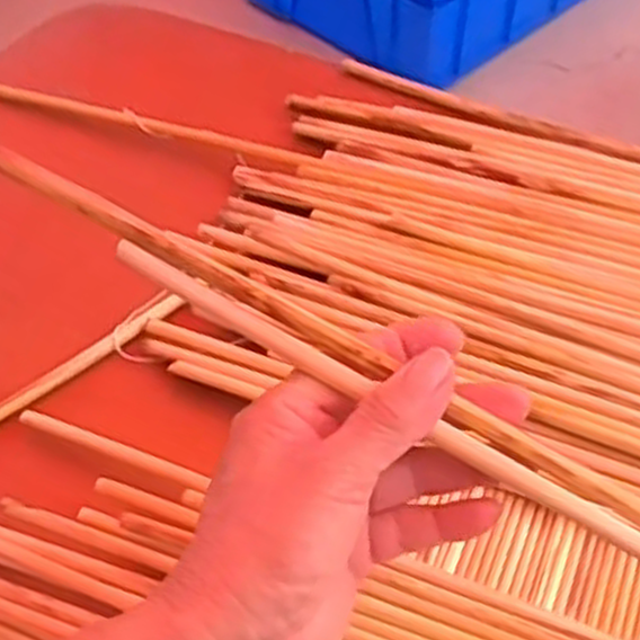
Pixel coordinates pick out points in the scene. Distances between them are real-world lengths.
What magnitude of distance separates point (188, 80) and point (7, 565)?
0.478 m

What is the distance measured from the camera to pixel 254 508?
0.283m

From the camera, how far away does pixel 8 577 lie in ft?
1.436

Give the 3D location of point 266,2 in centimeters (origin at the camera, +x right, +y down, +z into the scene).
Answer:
(-8.2, -49.5, 152.1)

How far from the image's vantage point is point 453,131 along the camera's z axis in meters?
0.669

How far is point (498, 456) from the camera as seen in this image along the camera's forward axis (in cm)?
33.1

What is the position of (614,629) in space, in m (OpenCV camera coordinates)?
(0.145, 0.152, 0.419)

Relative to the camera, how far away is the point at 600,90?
1394 mm

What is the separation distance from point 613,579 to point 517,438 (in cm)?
17.2

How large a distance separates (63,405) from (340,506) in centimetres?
29.8

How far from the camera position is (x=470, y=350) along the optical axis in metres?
0.520

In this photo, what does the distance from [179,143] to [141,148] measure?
0.028 m

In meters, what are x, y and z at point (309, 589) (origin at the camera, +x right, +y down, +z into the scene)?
(-0.004, 0.086, 0.277)

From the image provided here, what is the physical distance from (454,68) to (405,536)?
3.745ft

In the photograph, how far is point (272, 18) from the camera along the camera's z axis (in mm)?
1534

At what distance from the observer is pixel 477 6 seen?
1358 millimetres

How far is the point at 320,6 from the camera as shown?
56.26 inches
